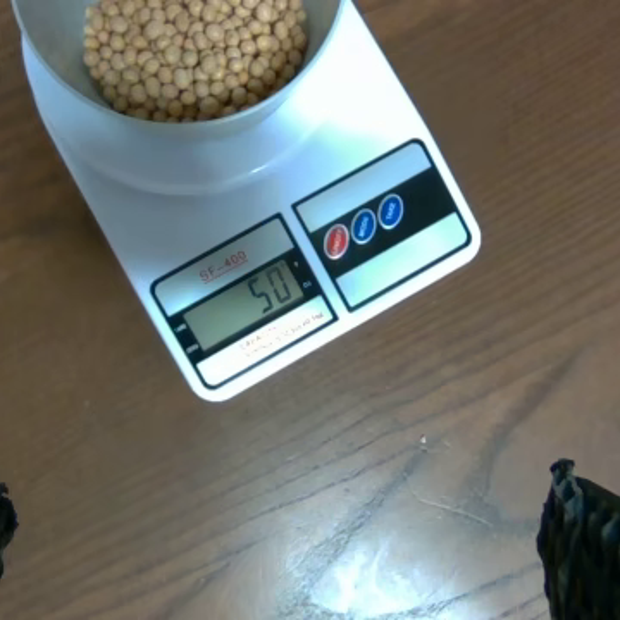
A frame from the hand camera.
In gripper coordinates, the offset from the fingertips to the bowl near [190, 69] is 3.6 cm left, 6.1 cm up and 17.0 cm forward.
The sideways correction needed to align the end effector with the display is 1.3 cm left.
The axial distance from the jaws to the scale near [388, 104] is 20.0 cm.
The side offset from the fingertips to the scale works out to 4.9 cm right.
The approach-axis offset between the TCP and the display is 15.7 cm.
